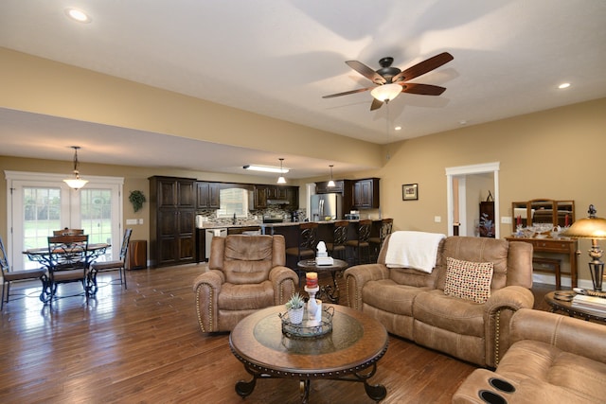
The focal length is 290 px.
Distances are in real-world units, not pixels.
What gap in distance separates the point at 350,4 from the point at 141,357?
360cm

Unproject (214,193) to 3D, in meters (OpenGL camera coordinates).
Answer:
(-2.48, 0.24, -8.19)

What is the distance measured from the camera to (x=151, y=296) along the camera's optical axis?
15.1ft

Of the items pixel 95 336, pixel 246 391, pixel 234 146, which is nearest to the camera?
pixel 246 391

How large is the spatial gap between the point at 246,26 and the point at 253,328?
2540 millimetres

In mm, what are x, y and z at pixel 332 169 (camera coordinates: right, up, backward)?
(791, 854, -7742)

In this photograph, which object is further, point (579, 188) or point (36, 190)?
point (36, 190)

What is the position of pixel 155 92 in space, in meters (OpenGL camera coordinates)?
(-1.95, 1.45, -3.86)

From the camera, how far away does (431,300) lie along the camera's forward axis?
2.74 meters

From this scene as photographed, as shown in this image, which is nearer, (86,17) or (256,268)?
(86,17)

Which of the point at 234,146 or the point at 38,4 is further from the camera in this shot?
the point at 234,146

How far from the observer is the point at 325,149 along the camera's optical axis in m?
6.10

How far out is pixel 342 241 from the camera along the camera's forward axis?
19.8ft

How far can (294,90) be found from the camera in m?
3.98

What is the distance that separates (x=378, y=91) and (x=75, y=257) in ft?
16.5

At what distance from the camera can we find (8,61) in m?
2.92

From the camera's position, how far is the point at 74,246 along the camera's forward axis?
15.4 feet

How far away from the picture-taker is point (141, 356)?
2.75m

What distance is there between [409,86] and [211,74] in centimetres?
227

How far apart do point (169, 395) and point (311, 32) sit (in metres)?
3.22

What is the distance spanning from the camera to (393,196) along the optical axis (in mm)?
7254

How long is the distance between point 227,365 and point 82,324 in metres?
2.18

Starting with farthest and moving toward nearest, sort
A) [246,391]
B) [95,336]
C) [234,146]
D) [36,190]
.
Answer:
[36,190] > [234,146] > [95,336] > [246,391]
